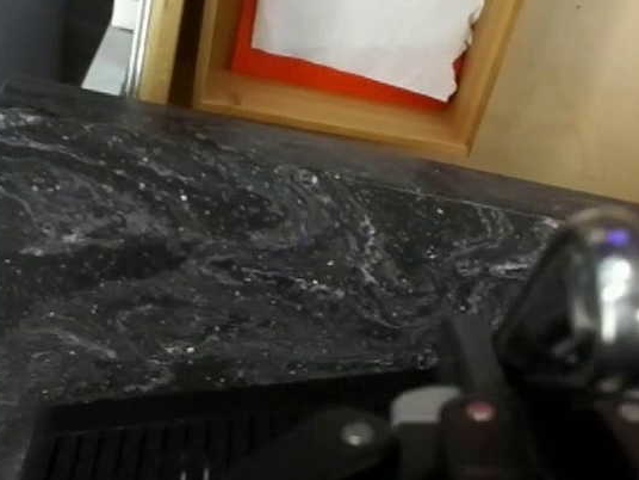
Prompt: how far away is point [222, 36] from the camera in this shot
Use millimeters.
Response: 482

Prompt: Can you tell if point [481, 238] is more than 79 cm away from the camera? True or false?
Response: false

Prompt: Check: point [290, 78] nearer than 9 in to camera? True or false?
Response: false

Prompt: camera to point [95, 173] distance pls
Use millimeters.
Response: 374

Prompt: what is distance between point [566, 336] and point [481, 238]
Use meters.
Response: 0.278

